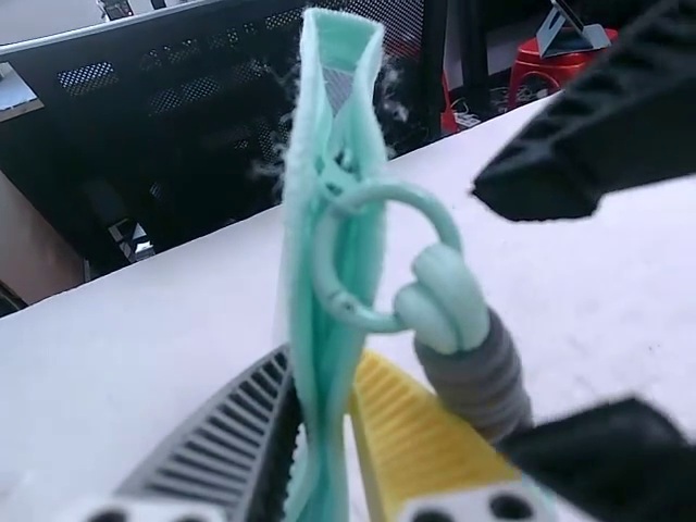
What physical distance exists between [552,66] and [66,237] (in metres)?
1.48

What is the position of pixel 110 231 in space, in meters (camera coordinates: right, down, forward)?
(-0.718, -0.099, 1.489)

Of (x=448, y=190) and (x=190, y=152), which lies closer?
(x=448, y=190)

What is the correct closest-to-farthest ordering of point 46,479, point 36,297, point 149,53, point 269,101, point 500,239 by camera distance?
point 46,479
point 500,239
point 149,53
point 269,101
point 36,297

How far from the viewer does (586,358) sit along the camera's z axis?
0.901 feet

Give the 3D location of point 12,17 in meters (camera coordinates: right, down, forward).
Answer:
(-1.079, -0.791, 1.565)

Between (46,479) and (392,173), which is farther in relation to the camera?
(392,173)

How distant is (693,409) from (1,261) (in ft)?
3.71

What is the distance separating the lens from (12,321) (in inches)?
17.32

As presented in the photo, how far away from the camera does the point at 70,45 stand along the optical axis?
42.7 cm

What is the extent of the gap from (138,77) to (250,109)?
0.12 metres

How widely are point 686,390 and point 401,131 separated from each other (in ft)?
1.68

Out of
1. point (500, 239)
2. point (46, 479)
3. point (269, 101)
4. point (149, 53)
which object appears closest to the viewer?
point (46, 479)

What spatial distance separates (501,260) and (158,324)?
0.27m

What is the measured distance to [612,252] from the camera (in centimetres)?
33.7

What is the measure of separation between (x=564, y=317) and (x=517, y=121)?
298 millimetres

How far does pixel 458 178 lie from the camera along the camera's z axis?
1.520 ft

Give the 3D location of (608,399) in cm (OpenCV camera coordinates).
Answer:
(13.3, 6.9, 25.2)

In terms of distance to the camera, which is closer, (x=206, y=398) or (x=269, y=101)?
(x=206, y=398)

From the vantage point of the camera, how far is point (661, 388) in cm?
25.0

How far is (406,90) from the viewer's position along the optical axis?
0.64 m

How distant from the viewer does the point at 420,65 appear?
2.061 feet

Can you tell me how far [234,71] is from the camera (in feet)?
1.67
